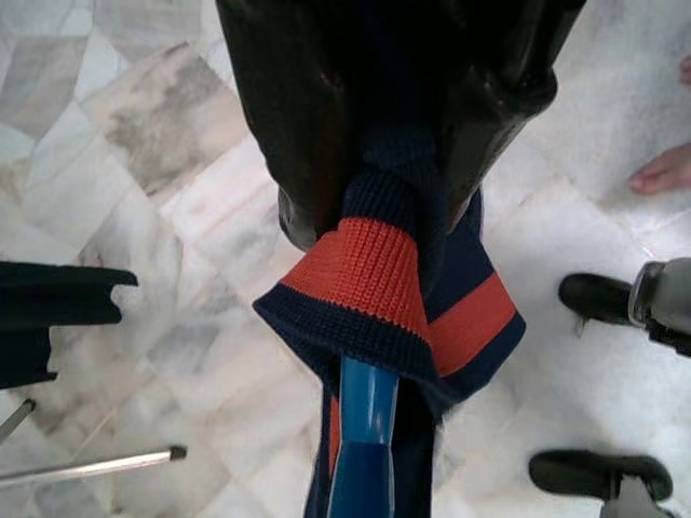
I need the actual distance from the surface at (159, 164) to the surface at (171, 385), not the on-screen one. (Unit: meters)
0.497m
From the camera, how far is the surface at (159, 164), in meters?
0.985m
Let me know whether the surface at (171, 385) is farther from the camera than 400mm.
Yep
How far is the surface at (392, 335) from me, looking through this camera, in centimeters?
6.0cm
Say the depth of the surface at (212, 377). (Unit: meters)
0.910m
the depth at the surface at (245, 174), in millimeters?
917mm
